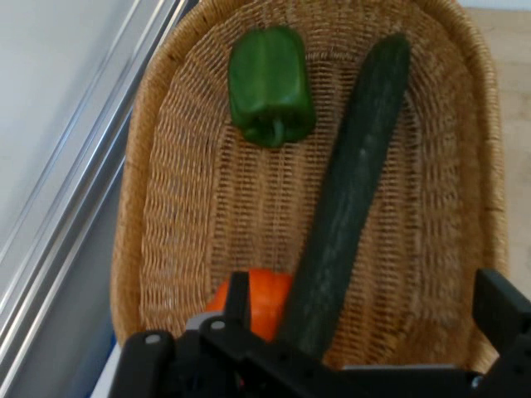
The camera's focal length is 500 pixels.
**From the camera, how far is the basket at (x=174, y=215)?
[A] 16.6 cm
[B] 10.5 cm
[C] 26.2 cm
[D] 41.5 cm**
D

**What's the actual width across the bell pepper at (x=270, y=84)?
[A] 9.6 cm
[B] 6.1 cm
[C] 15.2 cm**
B

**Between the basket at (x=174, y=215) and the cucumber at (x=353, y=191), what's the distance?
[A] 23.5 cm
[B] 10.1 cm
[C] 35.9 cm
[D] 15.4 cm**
D

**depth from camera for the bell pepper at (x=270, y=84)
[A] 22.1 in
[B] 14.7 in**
B

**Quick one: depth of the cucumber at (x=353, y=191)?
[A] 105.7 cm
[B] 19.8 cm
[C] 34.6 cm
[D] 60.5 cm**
C

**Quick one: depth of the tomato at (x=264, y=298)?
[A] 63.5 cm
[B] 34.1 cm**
B

